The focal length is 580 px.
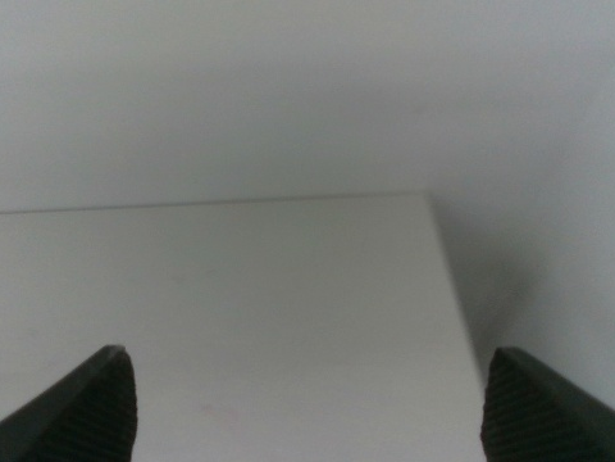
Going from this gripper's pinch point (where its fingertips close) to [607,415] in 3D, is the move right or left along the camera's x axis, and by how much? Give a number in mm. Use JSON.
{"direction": "right", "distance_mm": 45}

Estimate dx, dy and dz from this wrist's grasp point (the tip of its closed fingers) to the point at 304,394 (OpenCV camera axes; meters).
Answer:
(-0.003, 0.103, 0.364)

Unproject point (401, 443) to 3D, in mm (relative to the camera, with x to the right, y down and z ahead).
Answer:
(74, 167, 463)

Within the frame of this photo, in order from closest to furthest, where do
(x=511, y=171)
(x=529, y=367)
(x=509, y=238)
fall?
(x=529, y=367) < (x=511, y=171) < (x=509, y=238)

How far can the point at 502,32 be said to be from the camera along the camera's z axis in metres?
0.490

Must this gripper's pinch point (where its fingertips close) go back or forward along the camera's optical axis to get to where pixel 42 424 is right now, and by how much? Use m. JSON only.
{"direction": "back", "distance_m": 0.037}

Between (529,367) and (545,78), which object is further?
(545,78)

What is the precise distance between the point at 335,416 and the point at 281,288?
0.432 feet

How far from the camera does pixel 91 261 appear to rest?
0.556 m

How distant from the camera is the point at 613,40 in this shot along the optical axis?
0.505 m

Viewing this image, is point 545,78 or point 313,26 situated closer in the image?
point 313,26

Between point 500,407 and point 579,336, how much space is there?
55.3cm

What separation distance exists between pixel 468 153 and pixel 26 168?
440mm

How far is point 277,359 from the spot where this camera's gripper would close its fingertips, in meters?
0.392

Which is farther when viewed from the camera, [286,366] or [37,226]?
[37,226]

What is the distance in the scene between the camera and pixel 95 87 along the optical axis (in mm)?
492

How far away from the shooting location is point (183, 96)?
1.668 feet

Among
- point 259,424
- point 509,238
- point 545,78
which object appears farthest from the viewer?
point 509,238

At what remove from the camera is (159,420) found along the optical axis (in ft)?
1.513

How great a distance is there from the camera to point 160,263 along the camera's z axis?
1.837ft

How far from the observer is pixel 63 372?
0.482m

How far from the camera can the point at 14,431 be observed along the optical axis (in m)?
0.080

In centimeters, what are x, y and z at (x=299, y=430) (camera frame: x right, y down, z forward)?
(-0.7, 15.9, 46.3)

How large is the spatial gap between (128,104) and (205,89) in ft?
0.233

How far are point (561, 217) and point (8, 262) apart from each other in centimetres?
56.4

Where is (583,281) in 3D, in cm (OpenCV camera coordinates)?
(27.3, 5.0, 59.3)

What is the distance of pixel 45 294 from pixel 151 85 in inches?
8.60
